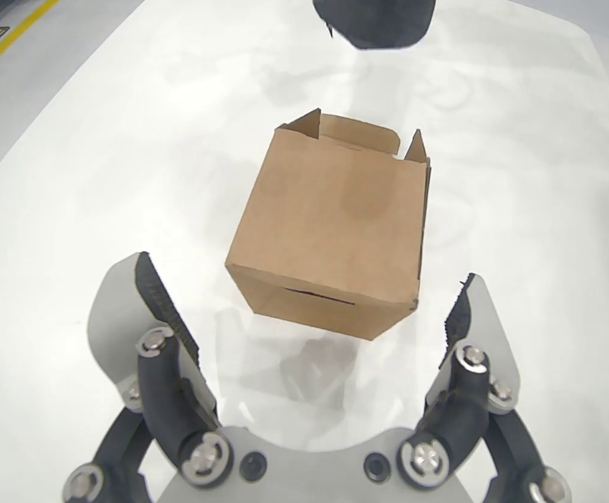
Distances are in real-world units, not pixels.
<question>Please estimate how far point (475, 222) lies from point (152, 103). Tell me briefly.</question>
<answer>Roughly 0.305 m in a straight line.</answer>
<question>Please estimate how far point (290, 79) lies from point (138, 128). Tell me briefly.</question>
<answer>Roughly 0.151 m in a straight line.</answer>
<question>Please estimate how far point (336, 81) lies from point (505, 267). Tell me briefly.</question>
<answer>Roughly 0.236 m in a straight line.</answer>
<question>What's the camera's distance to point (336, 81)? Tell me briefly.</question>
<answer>About 0.295 m from the camera.</answer>
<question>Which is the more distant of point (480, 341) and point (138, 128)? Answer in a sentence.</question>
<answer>The farther one is point (138, 128).</answer>
